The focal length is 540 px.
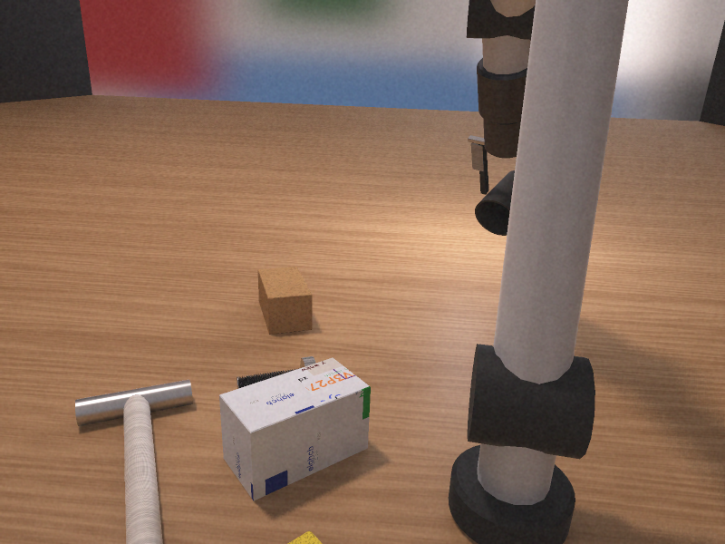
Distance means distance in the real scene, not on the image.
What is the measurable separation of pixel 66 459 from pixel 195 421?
118mm

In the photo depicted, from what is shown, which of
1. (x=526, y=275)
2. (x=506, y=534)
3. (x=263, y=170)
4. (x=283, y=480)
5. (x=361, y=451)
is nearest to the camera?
(x=526, y=275)

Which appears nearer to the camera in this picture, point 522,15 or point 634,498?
point 634,498

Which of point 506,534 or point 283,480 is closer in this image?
point 506,534

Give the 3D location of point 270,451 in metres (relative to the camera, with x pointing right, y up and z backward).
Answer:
(-0.077, -0.151, -0.451)

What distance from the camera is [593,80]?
0.344 meters

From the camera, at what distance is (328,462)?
1.635 feet

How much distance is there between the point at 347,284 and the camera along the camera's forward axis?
36.12 inches

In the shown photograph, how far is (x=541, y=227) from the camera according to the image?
0.366m

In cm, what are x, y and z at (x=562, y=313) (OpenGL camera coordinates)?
(13.9, -2.9, -37.5)

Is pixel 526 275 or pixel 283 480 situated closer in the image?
pixel 526 275

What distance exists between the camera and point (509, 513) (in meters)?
0.410

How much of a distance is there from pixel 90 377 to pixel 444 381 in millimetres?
414

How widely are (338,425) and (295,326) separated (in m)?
0.272

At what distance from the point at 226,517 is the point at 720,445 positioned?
0.491 metres

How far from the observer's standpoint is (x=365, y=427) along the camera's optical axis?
0.514 m

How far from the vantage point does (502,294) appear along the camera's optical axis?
399 mm

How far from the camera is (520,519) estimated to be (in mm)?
405

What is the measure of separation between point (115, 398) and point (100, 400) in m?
0.014

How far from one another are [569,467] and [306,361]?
287 millimetres

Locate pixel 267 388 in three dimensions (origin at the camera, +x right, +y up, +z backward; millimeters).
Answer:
(-86, -106, -491)

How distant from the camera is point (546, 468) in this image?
41.1 cm

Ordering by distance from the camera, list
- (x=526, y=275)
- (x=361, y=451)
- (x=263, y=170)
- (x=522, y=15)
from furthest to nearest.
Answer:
1. (x=263, y=170)
2. (x=522, y=15)
3. (x=361, y=451)
4. (x=526, y=275)
